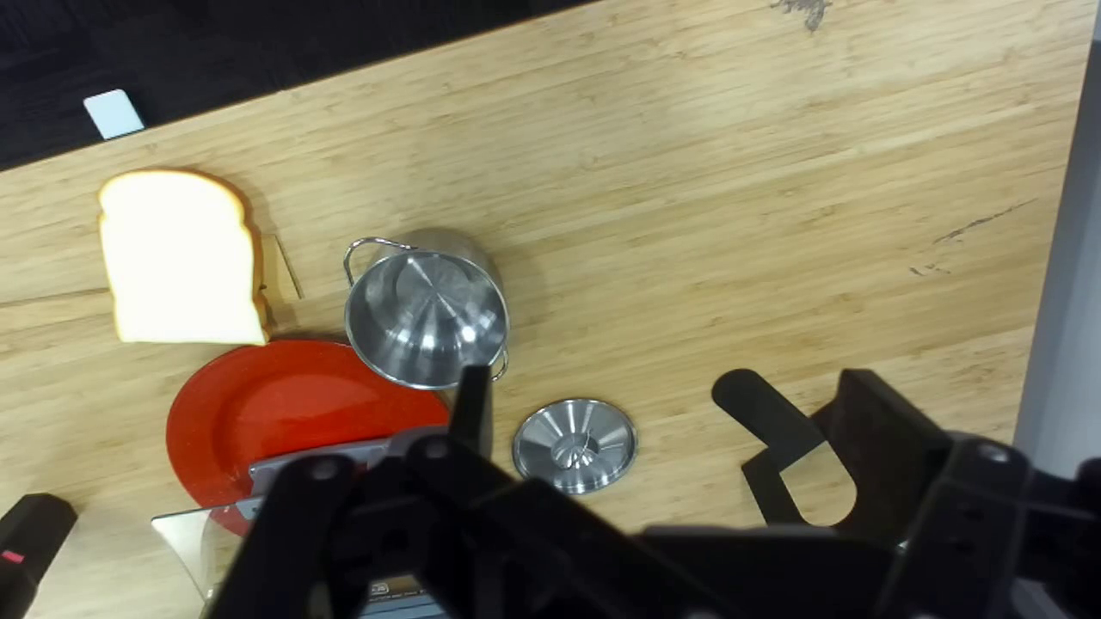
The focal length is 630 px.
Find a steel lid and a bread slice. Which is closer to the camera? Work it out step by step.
Steel lid: pixel (575, 444), depth ≈ 61.4 cm
Bread slice: pixel (181, 246), depth ≈ 46.8 cm
Comparison: 46.8 < 61.4
Closer to the camera: bread slice
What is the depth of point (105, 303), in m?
0.506
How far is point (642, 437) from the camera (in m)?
0.627
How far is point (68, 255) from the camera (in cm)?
48.3
